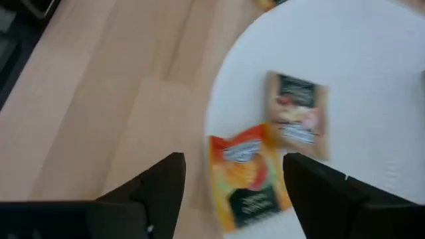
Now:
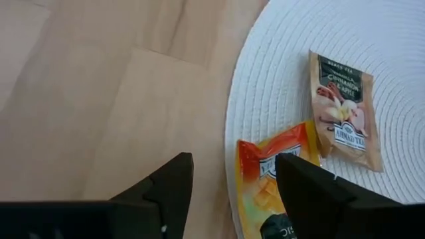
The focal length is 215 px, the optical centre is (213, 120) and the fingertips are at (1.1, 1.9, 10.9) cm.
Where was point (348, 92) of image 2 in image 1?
[302, 101]
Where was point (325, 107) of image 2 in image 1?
[280, 112]
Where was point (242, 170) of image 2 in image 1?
[213, 157]
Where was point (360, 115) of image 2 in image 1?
[313, 118]
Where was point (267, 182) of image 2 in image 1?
[233, 166]
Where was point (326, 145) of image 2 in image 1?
[276, 139]
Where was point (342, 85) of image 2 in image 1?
[297, 96]
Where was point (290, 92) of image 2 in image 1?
[252, 102]
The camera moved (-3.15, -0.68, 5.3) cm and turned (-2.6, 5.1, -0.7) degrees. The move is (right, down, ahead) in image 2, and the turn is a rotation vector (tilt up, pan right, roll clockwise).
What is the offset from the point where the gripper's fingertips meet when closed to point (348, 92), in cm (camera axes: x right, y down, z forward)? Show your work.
Same point in image 1: (302, 101)
Lens distortion: small
Without the rotation = (302, 101) rotated by (2.6, -5.1, 0.7) degrees = (281, 93)
Parallax in x = 281 - 348 = -67 px
Pixels from centre = 281 - 213 = 68 px
Depth = (focal length · move right - pixels from centre · move ahead) / parallax = (215 · (-3.15) - 68 · 5.3) / (-67) = (-677.25 - 360.4) / (-67) = -1037.65 / (-67) = 15.5 cm
Right of the camera ≈ 9.9 cm
Down from the camera ≈ -2.0 cm
From the fingertips = (right, down, depth) - fingertips = (9.9, -2.0, 15.5) - (1.1, 1.9, 10.9) = (8.8, -3.9, 4.6) cm
If I closed now, would that point be between the fingertips? no
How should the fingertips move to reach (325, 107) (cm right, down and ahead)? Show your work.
Same point in image 1: (280, 112)
Lens distortion: small
Without the rotation = (280, 112) rotated by (2.6, -5.1, 0.7) degrees = (260, 103)
Parallax in x = 260 - 325 = -65 px
Pixels from centre = 260 - 213 = 47 px
Depth = (focal length · move right - pixels from centre · move ahead) / parallax = (215 · (-3.15) - 47 · 5.3) / (-65) = (-677.25 - 249.1) / (-65) = -926.35 / (-65) = 14.3 cm
Right of the camera = (x - centre x) · depth / focal length = (325 - 213) · 14.3 / 215 = 7.4 cm
Down from the camera = (y - centre y) · depth / focal length = (107 - 120) · 14.3 / 215 = -0.9 cm
From the fingertips = (right, down, depth) - fingertips = (7.4, -0.9, 14.3) - (1.1, 1.9, 10.9) = (6.3, -2.8, 3.4) cm
If I closed now, would that point be between the fingertips? no
